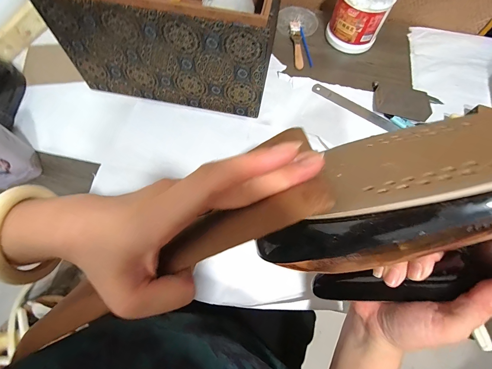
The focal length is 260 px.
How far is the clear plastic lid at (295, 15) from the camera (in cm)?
64.4
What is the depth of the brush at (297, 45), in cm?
61.8
